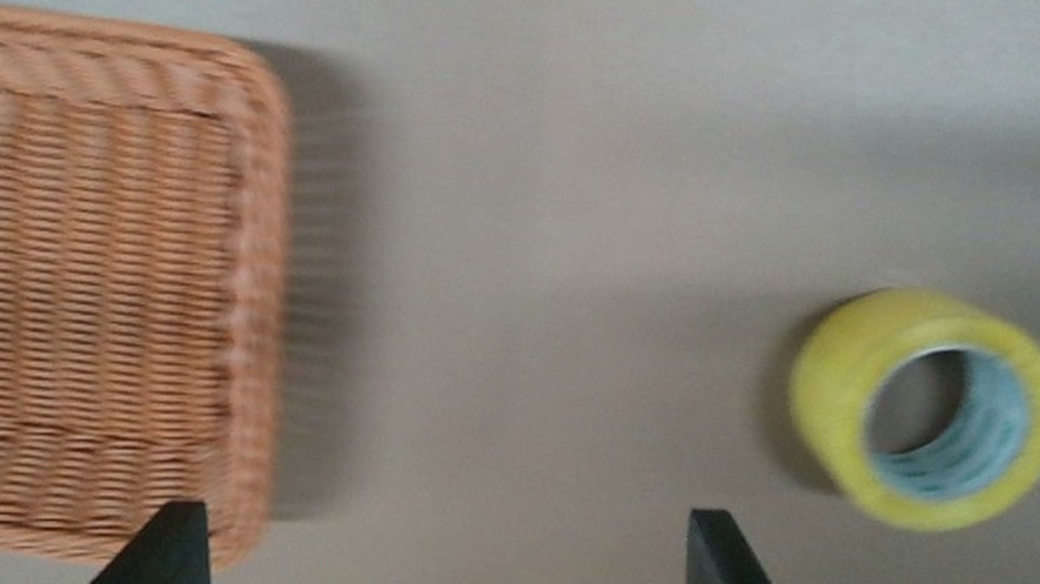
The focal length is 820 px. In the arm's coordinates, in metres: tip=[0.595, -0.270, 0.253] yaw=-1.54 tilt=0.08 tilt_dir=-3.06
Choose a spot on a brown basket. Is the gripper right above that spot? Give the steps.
Brown basket: at (57, 204)
Where the gripper would land: (477, 282)
Offset right in the image ≈ -0.206 m
Offset up in the image ≈ 0.046 m
Image right, in the arm's axes = (cos(yaw), sin(yaw)) = (cos(-1.54), sin(-1.54)) = (0.031, -1.000)
Image up, in the arm's axes = (-sin(yaw), cos(yaw)) = (1.000, 0.031)
Move = offset right × image right + offset up × image up = -0.206 × (0.031, -1.000) + 0.046 × (1.000, 0.031) = (0.040, 0.207) m
New position = tip + move = (0.595, -0.270) + (0.040, 0.207) = (0.635, -0.063) m
Length of the move = √(0.040² + 0.207²) = 0.211 m
Lined up (within 0.02 m)? 0.211 ≥ 0.02, so no
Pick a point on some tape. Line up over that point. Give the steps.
Tape: at (952, 482)
Where the gripper would land: (477, 282)
Offset right in the image ≈ 0.235 m
Offset up in the image ≈ -0.101 m
Image right, in the arm's axes = (cos(yaw), sin(yaw)) = (cos(-1.54), sin(-1.54)) = (0.031, -1.000)
Image up, in the arm's axes = (-sin(yaw), cos(yaw)) = (1.000, 0.031)
Move = offset right × image right + offset up × image up = 0.235 × (0.031, -1.000) + (-0.101) × (1.000, 0.031) = (-0.094, -0.238) m
New position = tip + move = (0.595, -0.270) + (-0.094, -0.238) = (0.501, -0.508) m
Length of the move = √((-0.094)² + (-0.238)²) = 0.256 m
Already lined up (within 0.02 m)? 0.256 ≥ 0.02, so no
